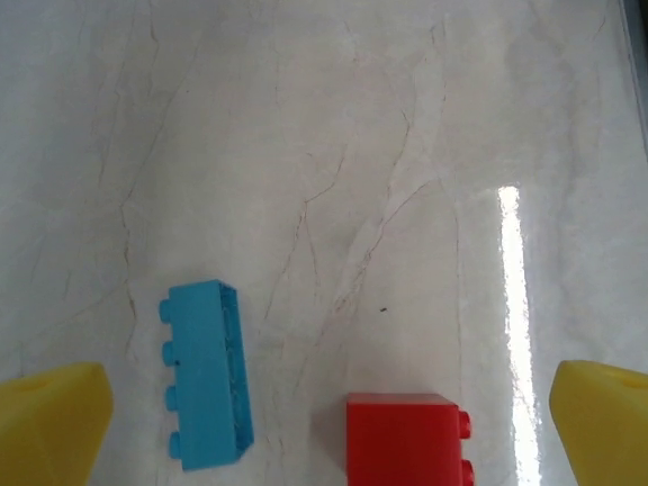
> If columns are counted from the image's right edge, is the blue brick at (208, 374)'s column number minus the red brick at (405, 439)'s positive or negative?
positive
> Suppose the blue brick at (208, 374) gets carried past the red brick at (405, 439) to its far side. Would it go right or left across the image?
right
